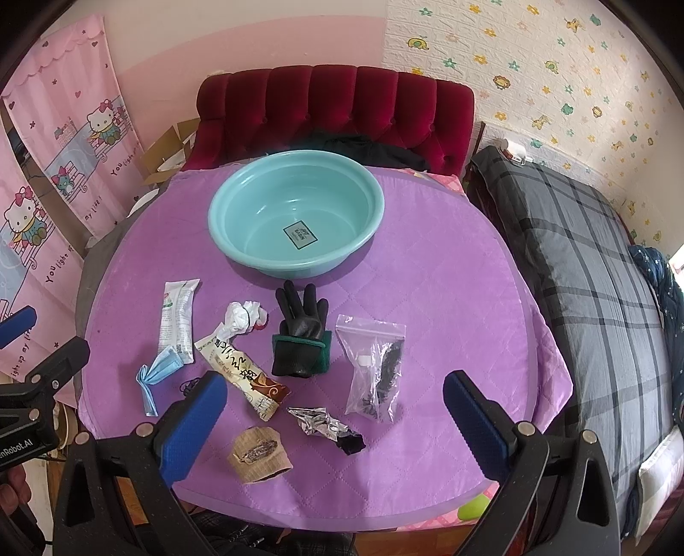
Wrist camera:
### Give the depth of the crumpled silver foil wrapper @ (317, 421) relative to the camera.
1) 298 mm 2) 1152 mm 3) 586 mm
1

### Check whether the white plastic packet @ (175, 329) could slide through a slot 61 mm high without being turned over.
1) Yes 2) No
1

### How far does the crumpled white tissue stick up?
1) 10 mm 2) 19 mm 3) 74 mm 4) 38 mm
4

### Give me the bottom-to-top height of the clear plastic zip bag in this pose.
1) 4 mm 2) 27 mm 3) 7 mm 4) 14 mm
2

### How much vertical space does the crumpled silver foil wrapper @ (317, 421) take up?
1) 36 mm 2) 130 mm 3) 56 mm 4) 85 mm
1

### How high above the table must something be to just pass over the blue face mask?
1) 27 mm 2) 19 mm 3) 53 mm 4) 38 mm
4

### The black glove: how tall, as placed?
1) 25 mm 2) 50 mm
2

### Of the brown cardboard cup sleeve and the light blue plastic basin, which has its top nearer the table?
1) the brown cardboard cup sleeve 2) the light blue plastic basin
1

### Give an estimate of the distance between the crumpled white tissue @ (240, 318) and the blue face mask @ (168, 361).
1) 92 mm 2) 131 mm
2

